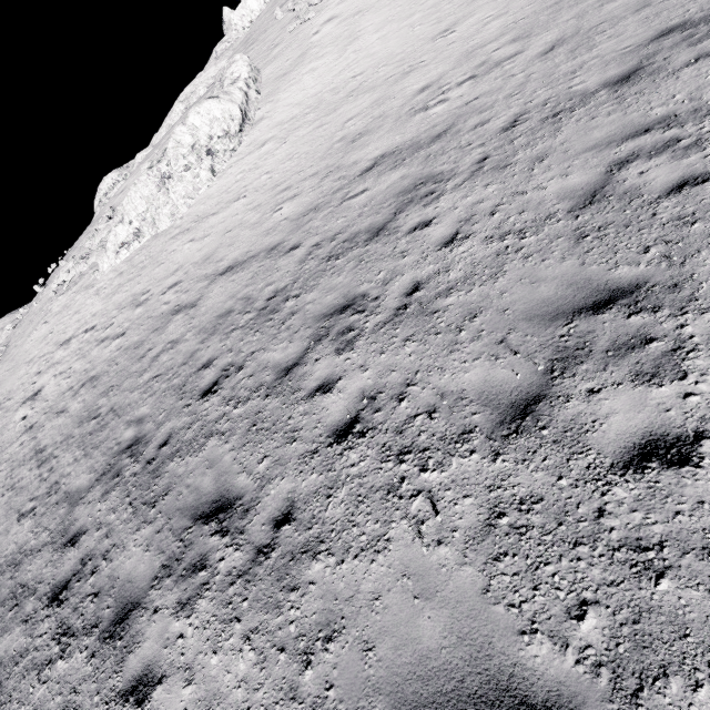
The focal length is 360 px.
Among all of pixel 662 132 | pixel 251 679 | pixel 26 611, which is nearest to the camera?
pixel 251 679

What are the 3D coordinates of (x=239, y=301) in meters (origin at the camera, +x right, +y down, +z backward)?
(-3.22, -1.50, -9.87)

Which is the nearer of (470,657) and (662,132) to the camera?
(470,657)

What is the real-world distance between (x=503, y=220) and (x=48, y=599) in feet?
33.5

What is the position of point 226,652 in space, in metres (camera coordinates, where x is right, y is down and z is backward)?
(-1.34, 3.11, -3.71)

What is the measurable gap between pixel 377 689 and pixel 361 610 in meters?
0.56

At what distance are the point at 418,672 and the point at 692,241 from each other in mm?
5322

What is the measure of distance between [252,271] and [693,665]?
11.0 m

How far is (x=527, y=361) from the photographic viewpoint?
416 cm

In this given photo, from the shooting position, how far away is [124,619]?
4785 millimetres

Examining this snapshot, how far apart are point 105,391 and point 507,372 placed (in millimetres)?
12019

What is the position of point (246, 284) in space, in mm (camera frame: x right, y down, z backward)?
(-3147, -2049, -10328)

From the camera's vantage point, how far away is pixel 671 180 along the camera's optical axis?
497cm

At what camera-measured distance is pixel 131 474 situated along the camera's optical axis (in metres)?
7.21

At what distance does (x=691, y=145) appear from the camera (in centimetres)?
524

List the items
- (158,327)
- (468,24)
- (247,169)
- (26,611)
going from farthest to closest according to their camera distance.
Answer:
(247,169)
(468,24)
(158,327)
(26,611)

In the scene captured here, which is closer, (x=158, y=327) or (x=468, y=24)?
(x=158, y=327)

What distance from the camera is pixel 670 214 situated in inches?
180

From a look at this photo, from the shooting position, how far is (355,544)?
12.4 feet

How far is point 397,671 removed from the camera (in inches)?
113

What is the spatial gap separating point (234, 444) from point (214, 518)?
1.24 metres

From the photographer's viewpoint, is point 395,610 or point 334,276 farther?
point 334,276

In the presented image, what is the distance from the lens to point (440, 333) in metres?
5.20
